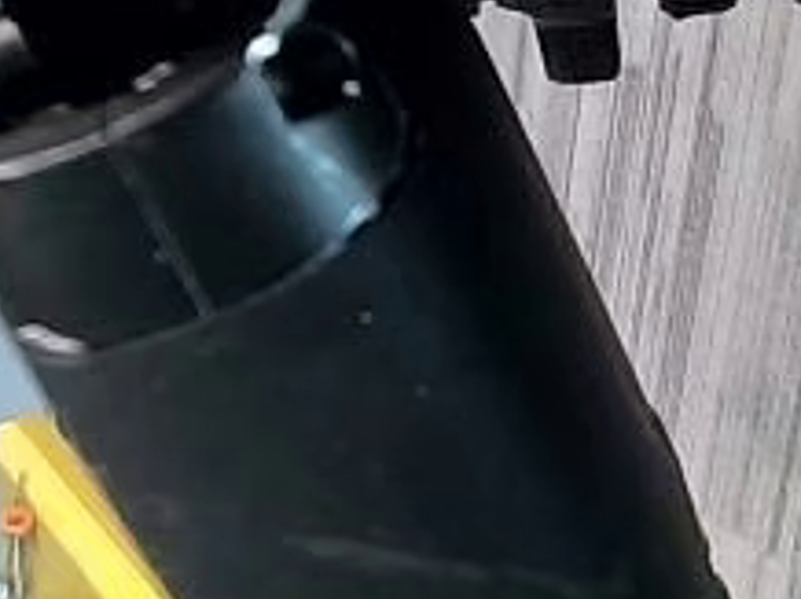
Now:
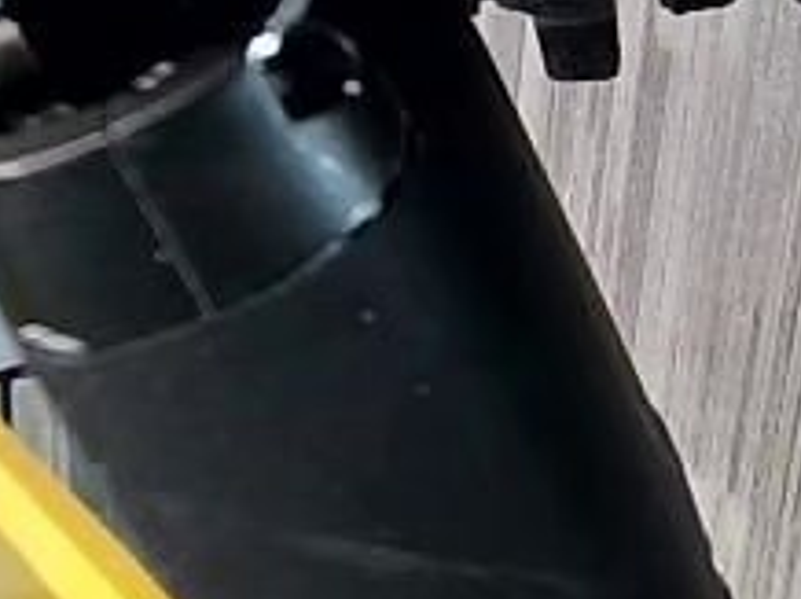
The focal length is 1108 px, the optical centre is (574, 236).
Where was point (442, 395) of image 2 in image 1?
on the gripper
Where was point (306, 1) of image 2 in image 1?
on the gripper
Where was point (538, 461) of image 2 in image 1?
on the gripper
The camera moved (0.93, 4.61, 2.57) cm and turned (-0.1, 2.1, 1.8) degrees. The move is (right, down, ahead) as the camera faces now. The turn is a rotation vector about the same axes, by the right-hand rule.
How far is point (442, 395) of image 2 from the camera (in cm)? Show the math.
In image 1: it moves with the camera, so can't triangulate
Depth by eye ~ 7.6 cm
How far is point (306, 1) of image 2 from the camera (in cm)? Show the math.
In image 1: it moves with the camera, so can't triangulate
Depth by eye ~ 6.8 cm
